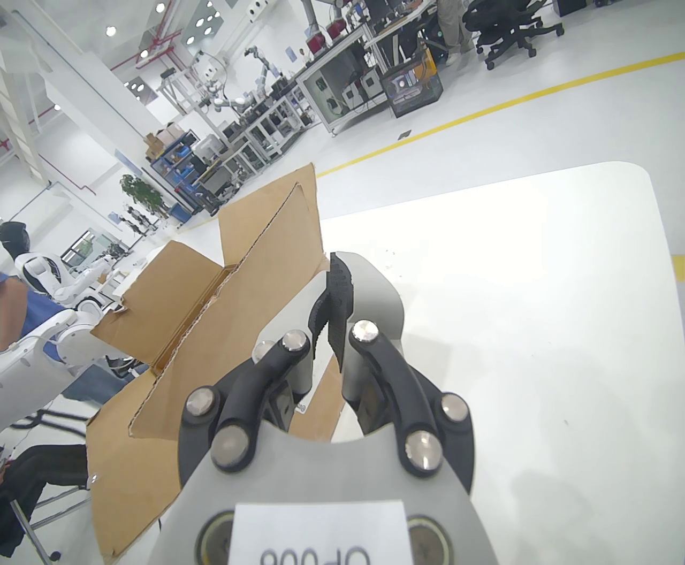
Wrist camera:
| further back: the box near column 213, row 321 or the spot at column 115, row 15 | The spot at column 115, row 15. |
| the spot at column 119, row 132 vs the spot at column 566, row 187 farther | The spot at column 119, row 132. |
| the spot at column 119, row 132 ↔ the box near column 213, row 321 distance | 5.7 m. |
